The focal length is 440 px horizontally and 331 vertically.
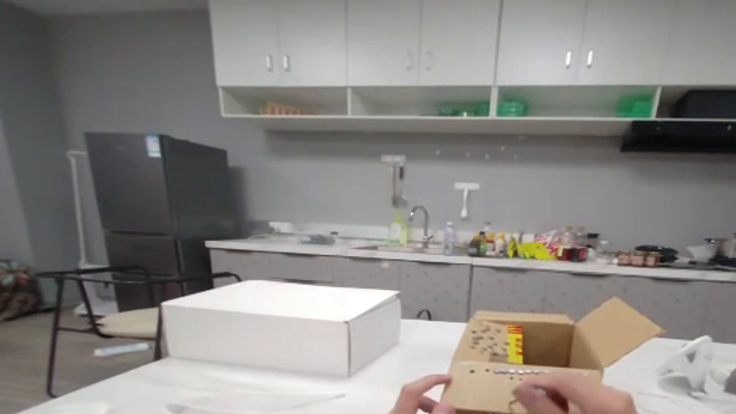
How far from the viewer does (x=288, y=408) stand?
569 millimetres

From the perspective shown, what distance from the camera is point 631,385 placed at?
58.0 centimetres

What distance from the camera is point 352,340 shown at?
27.40 inches

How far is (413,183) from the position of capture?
305.8 cm

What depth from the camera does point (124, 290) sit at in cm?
316.8

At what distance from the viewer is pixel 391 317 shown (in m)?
0.852

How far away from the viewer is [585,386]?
0.247 metres

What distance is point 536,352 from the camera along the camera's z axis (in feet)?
1.836

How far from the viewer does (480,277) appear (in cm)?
230.1
